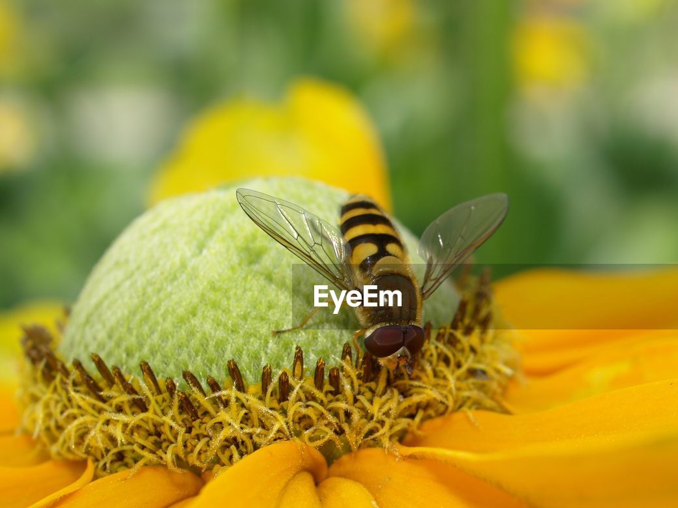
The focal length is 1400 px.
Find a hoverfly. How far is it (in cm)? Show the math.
Pixel: (380, 258)
Edges: (244, 211), (450, 273)
Size in the image = √((450 - 244)² + (273 - 211)²) = 215 px
Actual size ≈ 1.3 cm
Distance from the camera = focal length × actual size / size in the image = 1400 × 1.3 / 215 = 8.5 cm
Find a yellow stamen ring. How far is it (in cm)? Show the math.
Pixel: (259, 407)
Edges: (26, 423), (510, 374)
Size in the image = √((510 - 26)² + (423 - 374)²) = 486 px
Actual size ≈ 2.9 cm
Distance from the camera = focal length × actual size / size in the image = 1400 × 2.9 / 486 = 8.4 cm
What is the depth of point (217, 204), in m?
0.09
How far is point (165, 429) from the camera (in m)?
0.08
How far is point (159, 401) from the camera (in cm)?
8.3
